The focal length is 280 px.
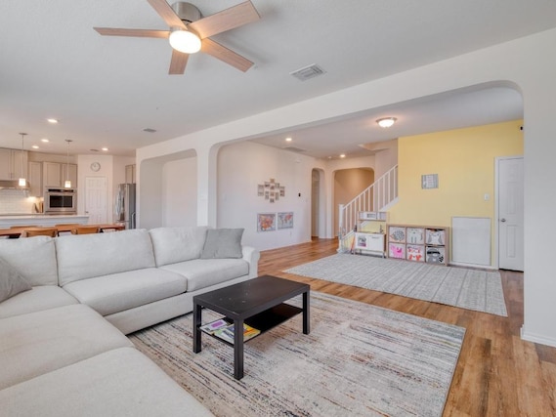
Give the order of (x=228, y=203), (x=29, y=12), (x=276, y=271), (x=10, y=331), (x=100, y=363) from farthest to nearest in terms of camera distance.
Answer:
(x=228, y=203)
(x=276, y=271)
(x=29, y=12)
(x=10, y=331)
(x=100, y=363)

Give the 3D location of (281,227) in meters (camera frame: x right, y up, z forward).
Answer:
(0.09, -0.50, 7.50)

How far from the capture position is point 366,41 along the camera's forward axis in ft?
8.35

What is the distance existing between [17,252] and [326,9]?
3.15 metres

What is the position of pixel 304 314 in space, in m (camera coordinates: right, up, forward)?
(0.23, -0.94, 2.47)

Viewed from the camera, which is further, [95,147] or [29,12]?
[95,147]

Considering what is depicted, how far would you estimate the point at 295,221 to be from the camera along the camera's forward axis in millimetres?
8039

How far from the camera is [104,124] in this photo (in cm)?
496

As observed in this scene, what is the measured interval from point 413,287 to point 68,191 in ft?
28.7

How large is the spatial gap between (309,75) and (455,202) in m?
4.12

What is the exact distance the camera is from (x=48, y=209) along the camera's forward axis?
284 inches

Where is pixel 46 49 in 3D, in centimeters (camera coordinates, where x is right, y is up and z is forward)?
(-220, 151, 254)

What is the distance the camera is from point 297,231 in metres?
8.10

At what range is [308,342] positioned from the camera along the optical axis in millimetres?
2364

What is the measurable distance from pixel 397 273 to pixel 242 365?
360cm

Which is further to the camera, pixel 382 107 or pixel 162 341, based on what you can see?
pixel 382 107

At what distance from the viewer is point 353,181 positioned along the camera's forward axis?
417 inches

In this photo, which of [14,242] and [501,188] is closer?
[14,242]

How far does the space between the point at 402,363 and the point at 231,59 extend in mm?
2810

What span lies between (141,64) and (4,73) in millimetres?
1601

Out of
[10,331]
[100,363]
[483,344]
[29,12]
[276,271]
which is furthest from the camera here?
[276,271]

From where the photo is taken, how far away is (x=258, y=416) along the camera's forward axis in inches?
60.6

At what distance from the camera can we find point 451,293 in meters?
3.76
